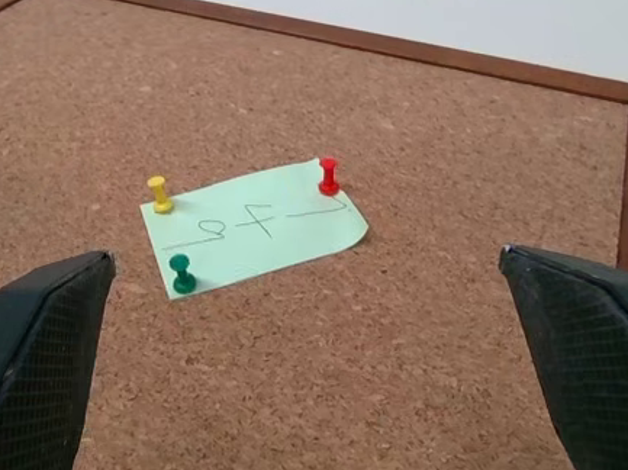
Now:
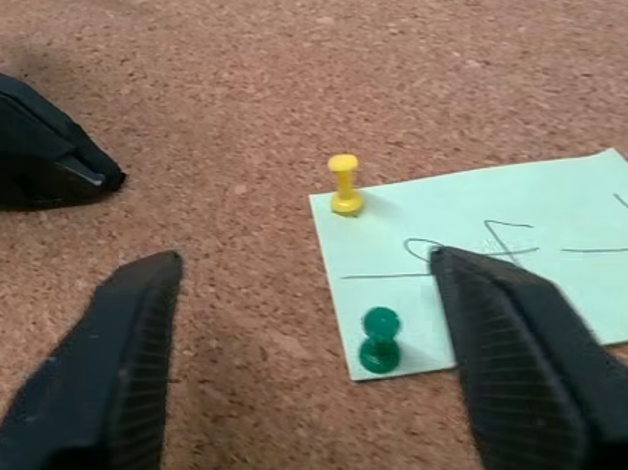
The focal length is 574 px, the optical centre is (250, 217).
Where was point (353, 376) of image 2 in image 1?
[170, 297]
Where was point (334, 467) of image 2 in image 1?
[162, 342]
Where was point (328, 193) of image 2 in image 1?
[151, 202]
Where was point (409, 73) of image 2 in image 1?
[202, 120]
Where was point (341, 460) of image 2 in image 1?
[166, 338]
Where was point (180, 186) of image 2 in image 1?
[55, 210]
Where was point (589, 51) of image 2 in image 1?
[312, 97]
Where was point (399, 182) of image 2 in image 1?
[195, 189]
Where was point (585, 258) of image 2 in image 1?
[298, 218]
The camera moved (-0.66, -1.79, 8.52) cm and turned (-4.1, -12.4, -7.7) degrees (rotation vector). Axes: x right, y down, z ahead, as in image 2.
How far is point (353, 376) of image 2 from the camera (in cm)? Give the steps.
In image 1: (170, 297)
Lens distortion: small
Corrected for the turn = (170, 297) rotated by (4.1, 12.4, 7.7) degrees = (288, 252)
Disparity in y = 252 − 376 = -124 px
Pixels from centre = 252 − 217 = 35 px
Depth = (focal length × move down − pixels from centre × move ahead) ÷ disparity = (574 × (-1.79) − 35 × 8.52) ÷ (-124) = (-1027.46 − 298.2) ÷ (-124) = -1325.66 ÷ (-124) = 10.7 cm
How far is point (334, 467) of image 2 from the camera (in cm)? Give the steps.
In image 1: (162, 342)
Lens distortion: small
Corrected for the turn = (162, 342) rotated by (4.1, 12.4, 7.7) degrees = (274, 294)
Disparity in y = 294 − 467 = -173 px
Pixels from centre = 294 − 217 = 77 px
Depth = (focal length × move down − pixels from centre × move ahead) ÷ disparity = (574 × (-1.79) − 77 × 8.52) ÷ (-173) = (-1027.46 − 656.04) ÷ (-173) = -1683.5 ÷ (-173) = 9.7 cm
